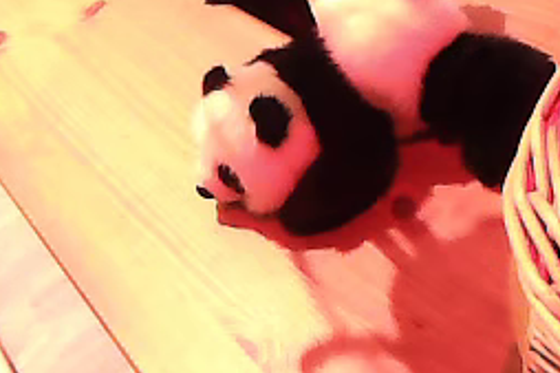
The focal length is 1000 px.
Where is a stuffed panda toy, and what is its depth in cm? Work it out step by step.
Pixel: (300, 126)
Opposite edges: (243, 208), (483, 33)
Size in the image = sqrt((483 - 243)^2 + (208 - 33)^2) = 297 px
Real size: about 13.9 cm
Distance = focal length * real size / size in the image = 1000 * 13.9 / 297 = 46.8 cm
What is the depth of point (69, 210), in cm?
56.2
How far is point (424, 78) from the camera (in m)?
0.466
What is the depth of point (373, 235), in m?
0.464
